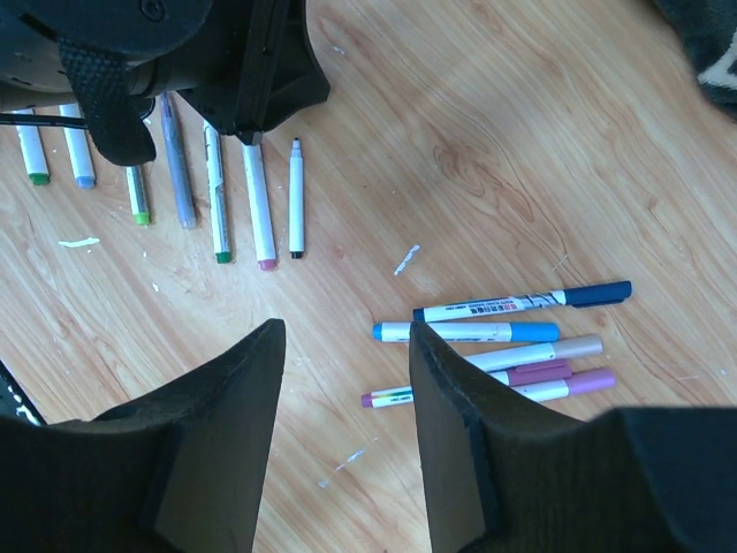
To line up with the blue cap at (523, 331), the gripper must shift right.
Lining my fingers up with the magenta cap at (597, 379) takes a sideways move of 157 millimetres right.
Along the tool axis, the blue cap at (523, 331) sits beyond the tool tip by 80 millimetres.
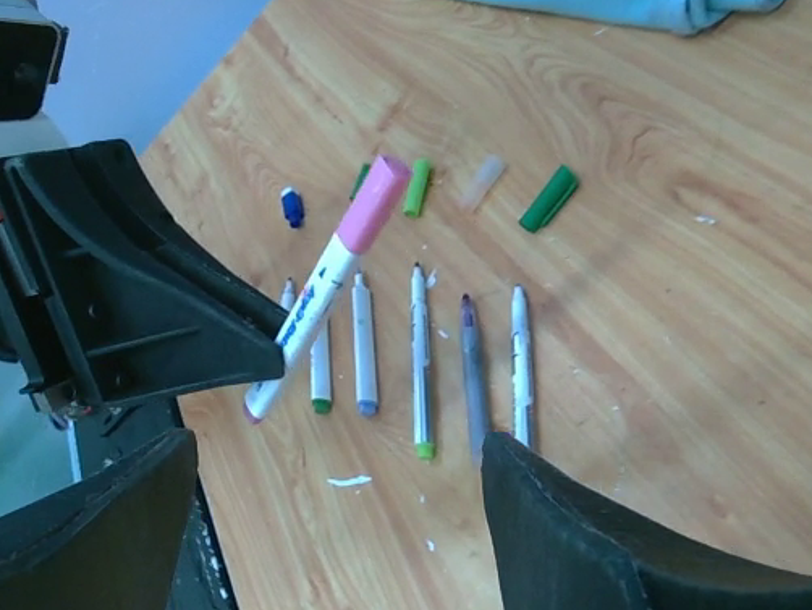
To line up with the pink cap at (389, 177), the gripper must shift right.
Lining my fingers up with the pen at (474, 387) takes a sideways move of 67 millimetres right.
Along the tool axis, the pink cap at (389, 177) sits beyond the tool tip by 80 millimetres.
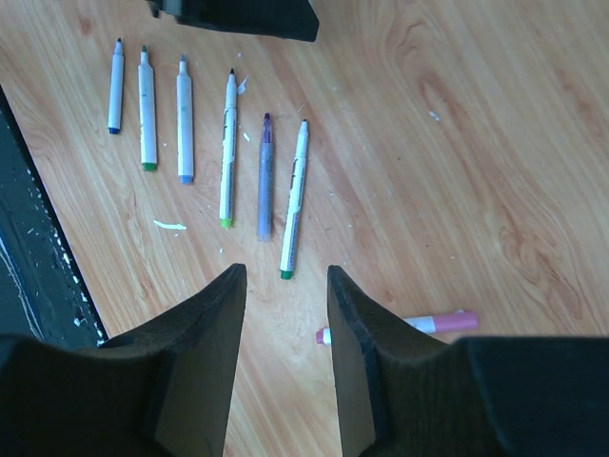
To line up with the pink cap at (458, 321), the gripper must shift right.
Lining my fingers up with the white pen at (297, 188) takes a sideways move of 3 millimetres right.
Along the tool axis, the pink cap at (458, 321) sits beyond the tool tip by 42 millimetres.
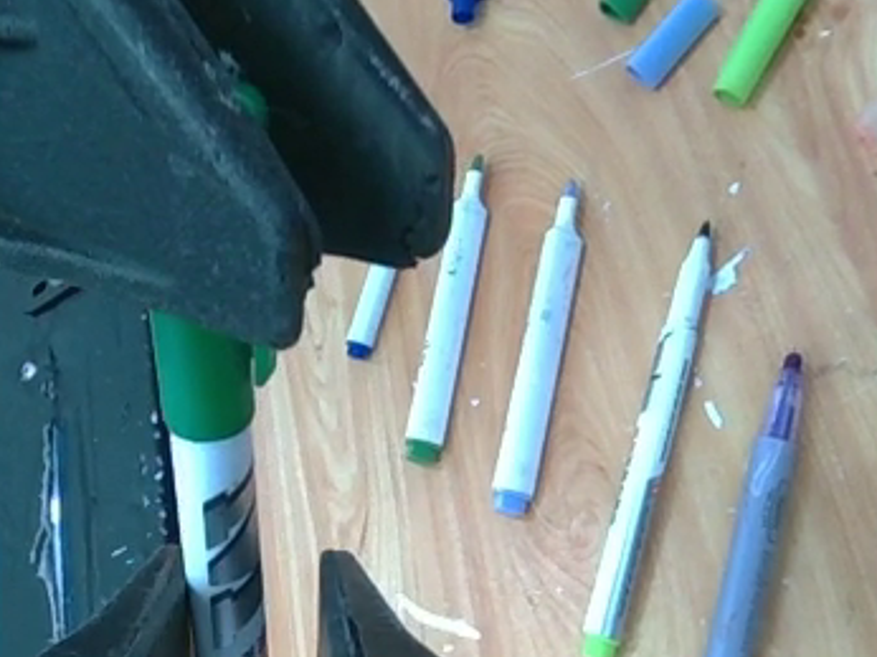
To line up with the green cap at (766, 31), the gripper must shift right.
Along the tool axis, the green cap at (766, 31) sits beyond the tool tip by 201 millimetres.
